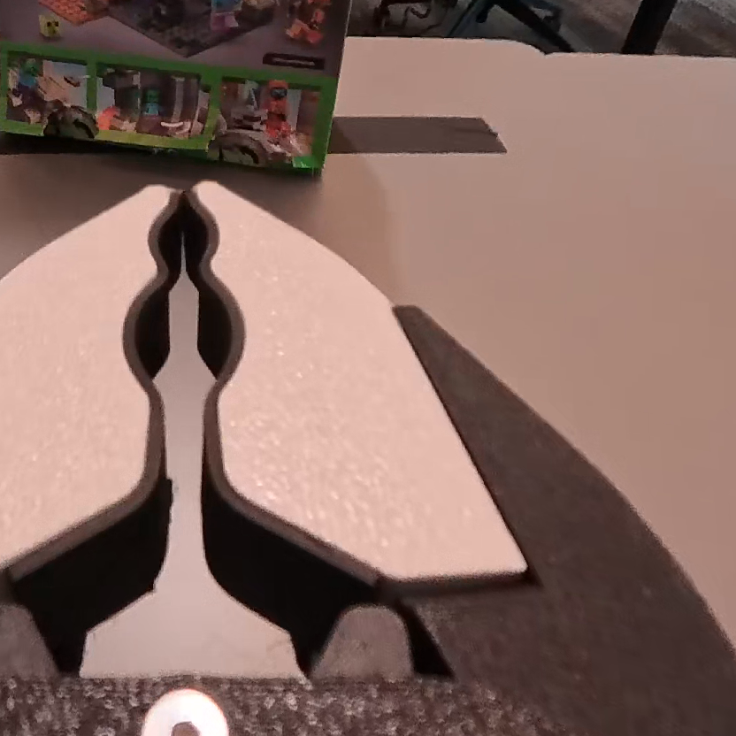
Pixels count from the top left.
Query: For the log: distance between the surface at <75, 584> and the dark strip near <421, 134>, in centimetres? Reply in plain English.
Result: ~42.2 cm
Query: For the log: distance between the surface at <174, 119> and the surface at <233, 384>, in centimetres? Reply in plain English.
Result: ~31.9 cm
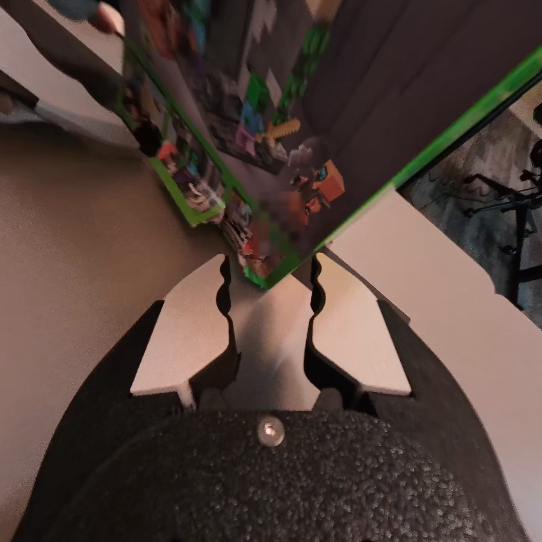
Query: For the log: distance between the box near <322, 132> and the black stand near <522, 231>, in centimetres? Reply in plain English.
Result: ~230.5 cm
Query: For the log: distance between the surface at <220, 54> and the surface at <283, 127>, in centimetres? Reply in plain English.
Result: ~4.3 cm
